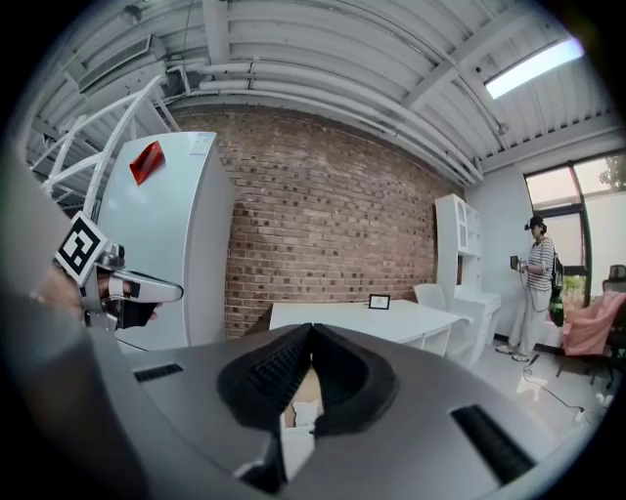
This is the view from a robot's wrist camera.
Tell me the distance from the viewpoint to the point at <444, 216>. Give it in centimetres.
Approx. 137.5cm

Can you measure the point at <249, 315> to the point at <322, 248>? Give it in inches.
Approx. 29.3in

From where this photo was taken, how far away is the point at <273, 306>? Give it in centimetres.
Approx. 96.2cm

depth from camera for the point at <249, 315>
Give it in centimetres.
Approx. 97.8cm

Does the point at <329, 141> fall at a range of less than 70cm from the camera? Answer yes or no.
No

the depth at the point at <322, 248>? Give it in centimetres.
Approx. 114.2cm

